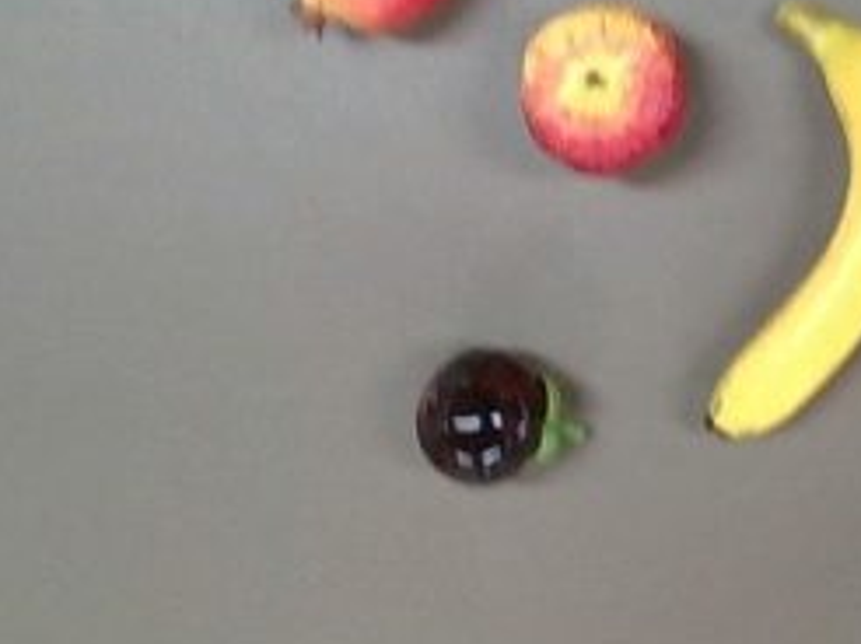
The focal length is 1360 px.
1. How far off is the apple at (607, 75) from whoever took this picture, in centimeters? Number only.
55
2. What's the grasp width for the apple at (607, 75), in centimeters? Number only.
7
